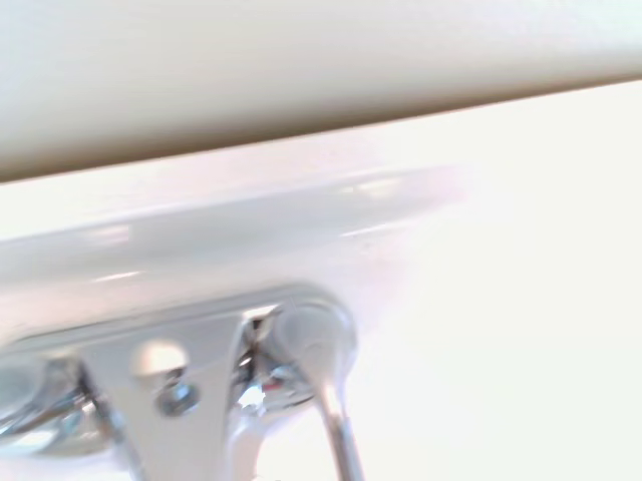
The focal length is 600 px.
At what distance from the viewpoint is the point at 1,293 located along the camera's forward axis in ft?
0.822

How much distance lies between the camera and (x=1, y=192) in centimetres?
23.3

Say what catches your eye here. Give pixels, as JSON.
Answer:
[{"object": "faucet", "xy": [242, 376]}]

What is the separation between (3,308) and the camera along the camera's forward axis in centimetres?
25.2
